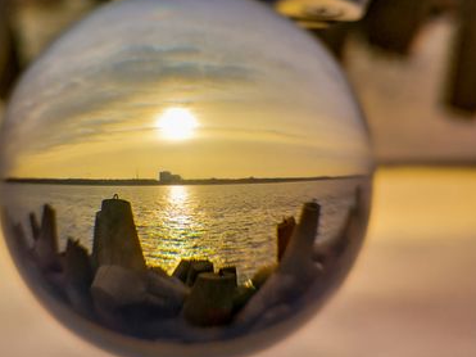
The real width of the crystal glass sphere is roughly 8 cm.
